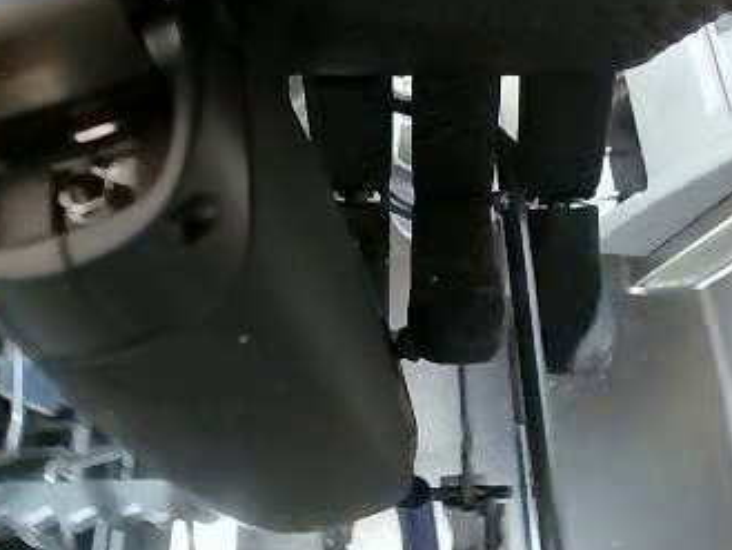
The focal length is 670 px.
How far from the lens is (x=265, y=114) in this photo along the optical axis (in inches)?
2.50

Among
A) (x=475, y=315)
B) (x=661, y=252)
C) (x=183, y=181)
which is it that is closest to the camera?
(x=183, y=181)

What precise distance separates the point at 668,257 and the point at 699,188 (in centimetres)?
3.9

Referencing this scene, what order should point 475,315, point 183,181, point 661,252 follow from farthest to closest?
point 661,252, point 475,315, point 183,181

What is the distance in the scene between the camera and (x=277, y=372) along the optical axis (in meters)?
0.075

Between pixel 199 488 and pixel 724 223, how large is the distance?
0.943 feet

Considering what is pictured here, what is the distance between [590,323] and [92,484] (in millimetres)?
106

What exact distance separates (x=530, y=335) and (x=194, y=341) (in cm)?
7.6

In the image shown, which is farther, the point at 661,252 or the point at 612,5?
the point at 661,252

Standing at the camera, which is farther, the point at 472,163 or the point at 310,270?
the point at 472,163

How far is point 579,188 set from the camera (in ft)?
0.418

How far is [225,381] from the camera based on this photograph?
0.237 ft

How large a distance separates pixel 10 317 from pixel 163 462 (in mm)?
30

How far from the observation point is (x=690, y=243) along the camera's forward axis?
314mm

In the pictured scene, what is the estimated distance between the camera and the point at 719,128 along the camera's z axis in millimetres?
286

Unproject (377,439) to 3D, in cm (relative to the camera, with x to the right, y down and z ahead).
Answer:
(0.2, 2.5, 9.9)

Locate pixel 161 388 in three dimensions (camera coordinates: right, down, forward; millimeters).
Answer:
(-21, 12, 70)

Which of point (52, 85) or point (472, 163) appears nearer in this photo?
point (52, 85)

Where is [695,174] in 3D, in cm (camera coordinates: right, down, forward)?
(14.2, -4.3, 29.1)

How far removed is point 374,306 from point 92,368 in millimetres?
42

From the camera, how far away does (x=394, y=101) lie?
0.135 metres

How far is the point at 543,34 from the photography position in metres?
0.068

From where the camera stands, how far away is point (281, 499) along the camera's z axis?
0.319ft
